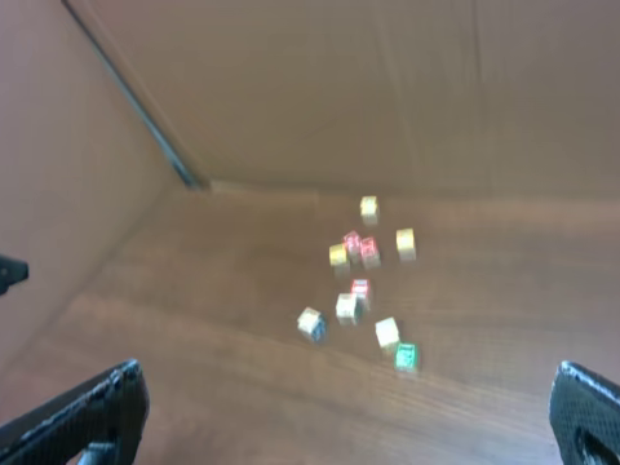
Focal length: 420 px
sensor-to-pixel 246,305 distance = 0.800 m.
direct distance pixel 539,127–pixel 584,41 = 0.139 m.
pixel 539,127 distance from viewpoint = 0.623 m.
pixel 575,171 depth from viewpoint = 0.645 m.
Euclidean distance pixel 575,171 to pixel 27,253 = 1.101 m.
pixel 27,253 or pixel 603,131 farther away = Pixel 27,253.
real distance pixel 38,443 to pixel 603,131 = 0.723 m.
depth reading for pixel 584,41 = 0.513 m.
